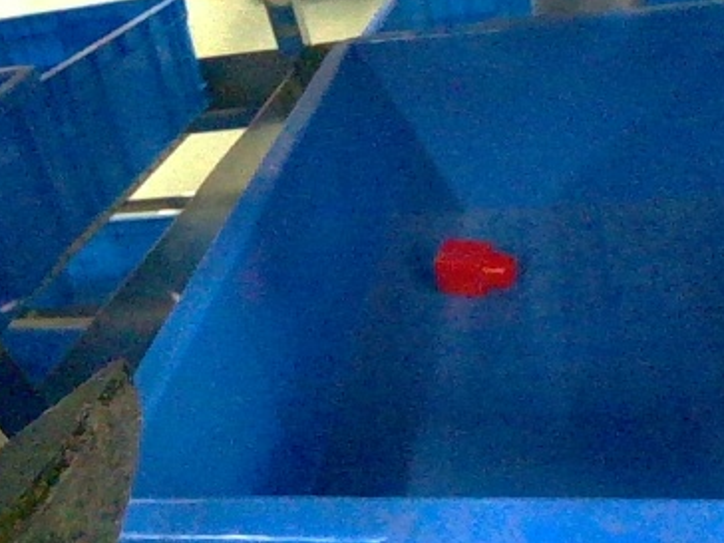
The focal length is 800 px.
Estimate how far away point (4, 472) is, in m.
0.077
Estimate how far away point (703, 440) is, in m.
0.477
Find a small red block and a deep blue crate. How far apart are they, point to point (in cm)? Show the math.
Small red block: at (476, 267), depth ~ 62.0 cm
Deep blue crate: at (543, 536), depth ~ 22.8 cm
Gap across the image ~ 5.5 cm
Depth gap = 62.0 - 22.8 = 39.2 cm
Total distance = sqrt(gap across the image**2 + depth gap**2) = sqrt(5.5**2 + 39.2**2) = 39.6 cm
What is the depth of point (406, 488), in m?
0.484
